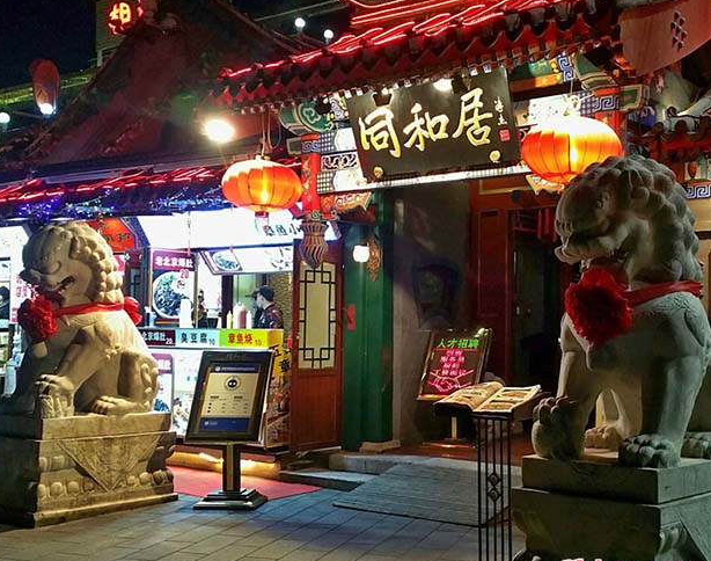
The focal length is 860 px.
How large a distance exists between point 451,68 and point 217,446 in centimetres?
437

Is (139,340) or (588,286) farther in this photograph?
(139,340)

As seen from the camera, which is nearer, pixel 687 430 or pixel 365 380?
pixel 687 430

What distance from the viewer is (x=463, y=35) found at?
24.4 feet

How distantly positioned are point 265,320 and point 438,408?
6.20 m

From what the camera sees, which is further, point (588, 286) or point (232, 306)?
point (232, 306)

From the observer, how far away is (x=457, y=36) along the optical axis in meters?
7.48

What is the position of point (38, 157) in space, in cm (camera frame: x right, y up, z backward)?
(-569, 222, -1526)

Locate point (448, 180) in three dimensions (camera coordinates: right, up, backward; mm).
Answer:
(988, 1062, -9103)

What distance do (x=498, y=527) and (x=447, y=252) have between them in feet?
16.6

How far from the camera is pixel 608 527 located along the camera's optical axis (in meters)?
4.55

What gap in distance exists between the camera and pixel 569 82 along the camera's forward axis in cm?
854

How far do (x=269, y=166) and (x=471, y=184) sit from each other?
4.05 m

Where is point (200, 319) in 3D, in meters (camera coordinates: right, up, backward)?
(-2.39, -0.60, -13.16)

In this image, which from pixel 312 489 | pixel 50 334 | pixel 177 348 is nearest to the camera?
pixel 50 334

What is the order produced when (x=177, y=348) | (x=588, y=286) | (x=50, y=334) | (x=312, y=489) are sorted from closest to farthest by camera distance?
1. (x=588, y=286)
2. (x=50, y=334)
3. (x=312, y=489)
4. (x=177, y=348)

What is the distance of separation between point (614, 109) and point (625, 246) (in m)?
3.55

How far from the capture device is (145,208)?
1137 cm

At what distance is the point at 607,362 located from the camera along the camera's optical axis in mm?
4796

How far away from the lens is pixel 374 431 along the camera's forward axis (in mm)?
10332

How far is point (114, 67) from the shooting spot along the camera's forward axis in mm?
14520

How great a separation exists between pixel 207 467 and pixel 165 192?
3531mm

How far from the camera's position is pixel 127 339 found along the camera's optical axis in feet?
26.8
